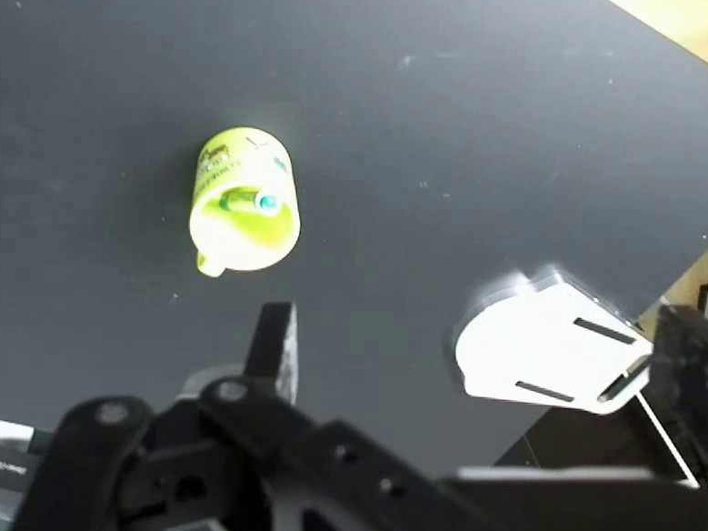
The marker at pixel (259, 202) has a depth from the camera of 20 inches.
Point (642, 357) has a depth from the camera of 33 inches.
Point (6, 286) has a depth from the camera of 26 inches.
